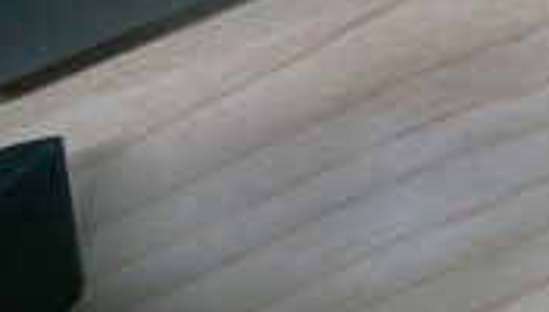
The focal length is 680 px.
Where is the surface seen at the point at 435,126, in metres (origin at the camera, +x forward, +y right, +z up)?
(0.126, 0.031, 0.006)

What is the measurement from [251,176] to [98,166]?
2.8 centimetres

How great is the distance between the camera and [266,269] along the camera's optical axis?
0.117 metres

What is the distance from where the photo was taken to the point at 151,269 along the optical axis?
0.390 feet

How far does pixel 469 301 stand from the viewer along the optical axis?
4.42 inches

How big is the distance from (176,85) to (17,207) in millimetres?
60

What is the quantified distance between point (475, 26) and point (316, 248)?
5.7cm

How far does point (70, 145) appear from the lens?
11.8cm

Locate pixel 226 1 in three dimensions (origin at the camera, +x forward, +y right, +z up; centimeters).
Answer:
(14.1, -1.0, 3.2)

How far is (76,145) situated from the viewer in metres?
0.120

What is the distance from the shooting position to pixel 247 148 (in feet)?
0.418

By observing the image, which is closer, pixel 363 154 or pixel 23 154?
pixel 23 154

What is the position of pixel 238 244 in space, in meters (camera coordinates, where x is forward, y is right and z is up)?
(0.120, -0.006, -0.015)

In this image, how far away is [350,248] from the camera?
0.386 ft

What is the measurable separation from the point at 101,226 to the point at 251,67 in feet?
0.135

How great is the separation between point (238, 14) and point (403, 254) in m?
0.060

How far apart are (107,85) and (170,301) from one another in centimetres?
4.3

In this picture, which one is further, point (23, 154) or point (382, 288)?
point (382, 288)

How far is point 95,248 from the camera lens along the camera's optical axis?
121mm

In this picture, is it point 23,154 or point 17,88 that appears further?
point 17,88

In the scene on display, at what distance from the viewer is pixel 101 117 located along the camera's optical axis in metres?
0.127
